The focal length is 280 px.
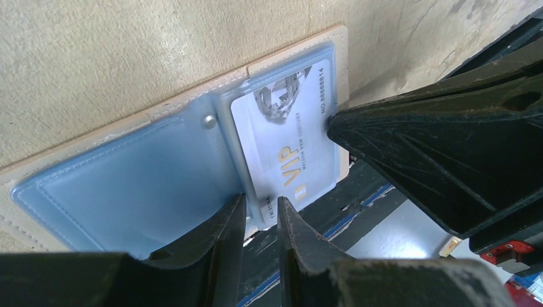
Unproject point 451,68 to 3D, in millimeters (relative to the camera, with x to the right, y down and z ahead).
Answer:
(143, -71, 222)

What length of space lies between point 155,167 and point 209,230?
37mm

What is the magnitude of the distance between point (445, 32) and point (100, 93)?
21.4 cm

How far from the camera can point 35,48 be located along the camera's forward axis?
0.08 metres

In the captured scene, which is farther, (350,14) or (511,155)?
(350,14)

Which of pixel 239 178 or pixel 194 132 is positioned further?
pixel 239 178

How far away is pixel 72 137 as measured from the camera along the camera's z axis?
0.303 feet

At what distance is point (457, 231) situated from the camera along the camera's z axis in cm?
12.1

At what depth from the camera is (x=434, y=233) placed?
452 millimetres

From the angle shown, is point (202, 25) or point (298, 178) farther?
point (298, 178)

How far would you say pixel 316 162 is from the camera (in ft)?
0.54

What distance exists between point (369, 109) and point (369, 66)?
0.141 feet

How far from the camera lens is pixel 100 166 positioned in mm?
98

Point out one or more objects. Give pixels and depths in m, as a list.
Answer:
- card holder (128, 185): 0.107 m
- VIP card (282, 128): 0.136 m

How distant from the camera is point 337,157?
177 mm

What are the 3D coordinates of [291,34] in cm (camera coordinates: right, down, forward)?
(0.7, -5.4, 12.1)

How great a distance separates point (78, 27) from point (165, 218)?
0.08 m

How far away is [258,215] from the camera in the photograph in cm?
15.9
